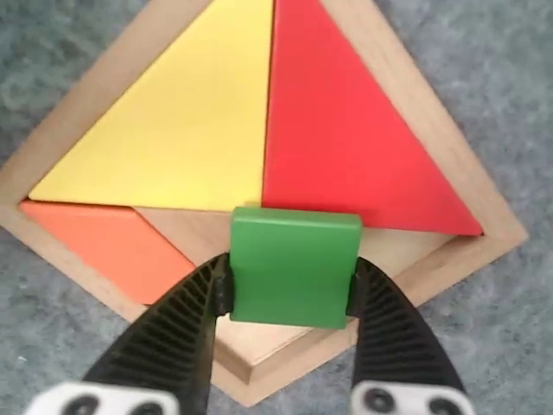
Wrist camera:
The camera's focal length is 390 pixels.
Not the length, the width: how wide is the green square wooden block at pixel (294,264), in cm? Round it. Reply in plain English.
The physical width of the green square wooden block at pixel (294,264) comes out to 4 cm.

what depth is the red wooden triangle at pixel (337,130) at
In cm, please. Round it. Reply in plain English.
The depth of the red wooden triangle at pixel (337,130) is 12 cm.

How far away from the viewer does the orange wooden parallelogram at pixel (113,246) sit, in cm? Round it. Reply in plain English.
Looking through the camera, the orange wooden parallelogram at pixel (113,246) is about 14 cm away.

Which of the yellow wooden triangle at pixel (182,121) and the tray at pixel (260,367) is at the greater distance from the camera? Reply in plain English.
Of the pair the yellow wooden triangle at pixel (182,121) and the tray at pixel (260,367), the one farther out is the tray.

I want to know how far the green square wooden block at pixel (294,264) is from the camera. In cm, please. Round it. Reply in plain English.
Measured from the camera, the green square wooden block at pixel (294,264) is 13 cm away.

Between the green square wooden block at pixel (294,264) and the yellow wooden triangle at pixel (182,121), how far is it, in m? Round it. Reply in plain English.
In the real scene, the yellow wooden triangle at pixel (182,121) and the green square wooden block at pixel (294,264) are separated by 0.06 m, point to point.

